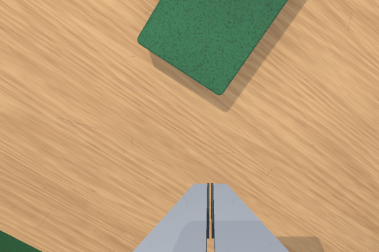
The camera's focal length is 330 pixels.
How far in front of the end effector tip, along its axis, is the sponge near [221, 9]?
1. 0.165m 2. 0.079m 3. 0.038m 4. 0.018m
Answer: 2. 0.079m
